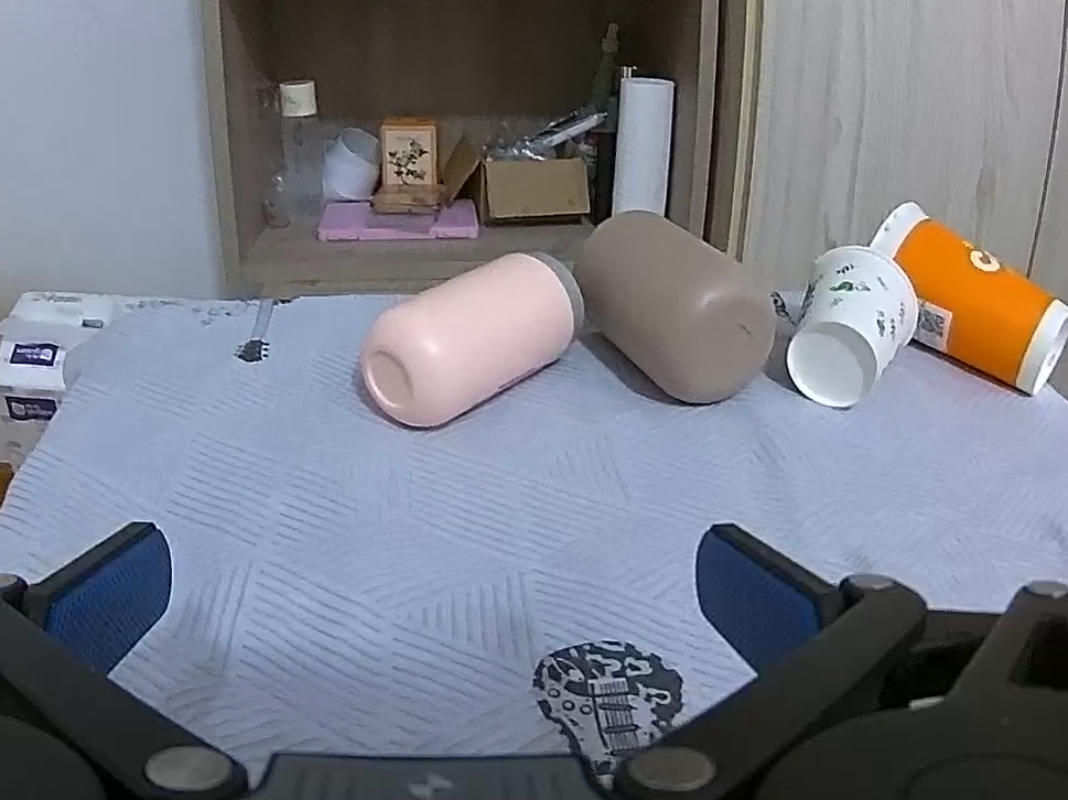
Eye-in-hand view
### Judging by the image, how wide do you think the taupe cup at [672, 321] is?
7.4 centimetres.

### Which object has the greater depth, the pale blue patterned cloth at [416, 519] or the pink cup at [468, 337]?
The pink cup.

### Give me the range from the camera to the tissue pack at [35, 354].
94.1 centimetres.

### Need depth of the orange paper cup at [975, 299] from the camera.
41.5 centimetres.

